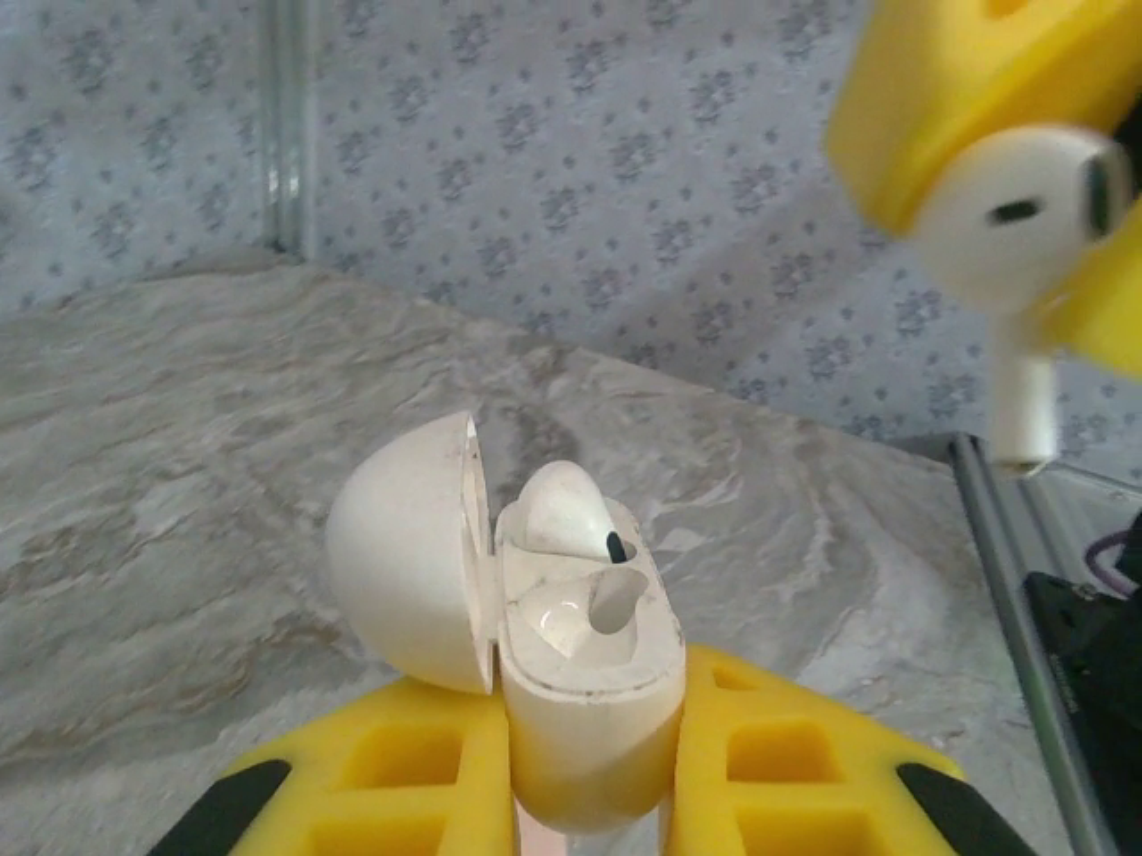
Q1. In the camera's frame, with x right, y down, z forward, what is the (x, y, z) position of the small white plastic earbud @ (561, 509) in millimetres?
A1. -2, 10, 90

